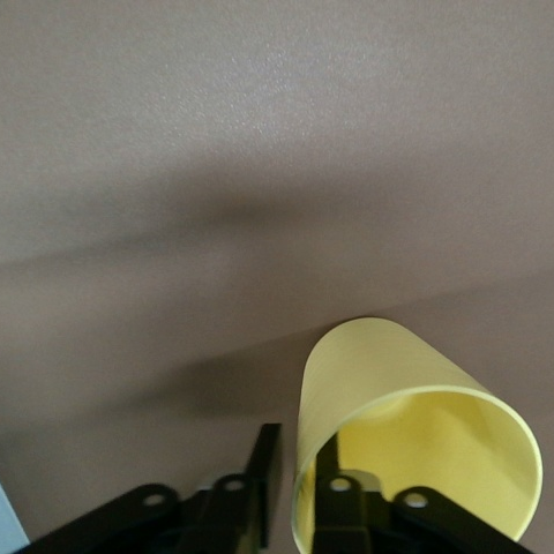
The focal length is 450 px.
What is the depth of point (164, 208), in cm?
17.7
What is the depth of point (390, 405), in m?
0.21
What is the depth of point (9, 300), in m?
0.18
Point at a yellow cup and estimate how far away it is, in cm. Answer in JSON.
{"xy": [414, 421], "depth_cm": 20.4}
